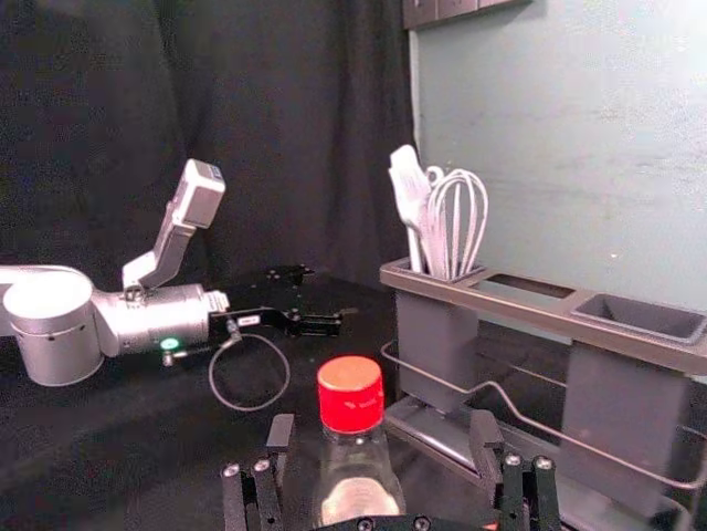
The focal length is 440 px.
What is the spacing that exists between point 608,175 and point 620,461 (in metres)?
0.613

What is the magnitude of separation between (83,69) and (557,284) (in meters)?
0.735

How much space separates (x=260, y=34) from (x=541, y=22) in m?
0.500

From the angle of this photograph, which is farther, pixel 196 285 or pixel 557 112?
pixel 557 112

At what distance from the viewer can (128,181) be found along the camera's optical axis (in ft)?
2.417

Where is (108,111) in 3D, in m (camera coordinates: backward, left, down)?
(-0.694, 0.392, -0.250)

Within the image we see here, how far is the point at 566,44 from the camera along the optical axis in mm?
728

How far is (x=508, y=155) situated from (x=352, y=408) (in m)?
0.781

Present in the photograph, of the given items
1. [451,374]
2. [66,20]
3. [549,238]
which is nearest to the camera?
[451,374]

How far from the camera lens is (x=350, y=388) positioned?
0.186m

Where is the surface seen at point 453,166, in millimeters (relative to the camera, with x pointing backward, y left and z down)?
(-943, -219, -216)

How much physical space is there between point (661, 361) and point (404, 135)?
0.802 metres

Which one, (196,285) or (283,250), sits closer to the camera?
(196,285)

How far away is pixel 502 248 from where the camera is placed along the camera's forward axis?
2.992 ft

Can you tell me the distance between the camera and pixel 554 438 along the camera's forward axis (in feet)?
1.313

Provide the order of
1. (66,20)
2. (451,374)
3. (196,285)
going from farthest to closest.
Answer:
1. (66,20)
2. (196,285)
3. (451,374)

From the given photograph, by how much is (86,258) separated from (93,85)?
28.1cm

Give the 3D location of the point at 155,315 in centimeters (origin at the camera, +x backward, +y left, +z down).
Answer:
(-38.2, 17.4, 4.4)

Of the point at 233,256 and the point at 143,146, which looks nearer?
the point at 143,146

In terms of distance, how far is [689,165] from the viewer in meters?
0.658

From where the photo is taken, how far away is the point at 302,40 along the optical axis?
2.738 feet

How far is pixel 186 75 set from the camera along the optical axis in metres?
0.756

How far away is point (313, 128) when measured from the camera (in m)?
0.895
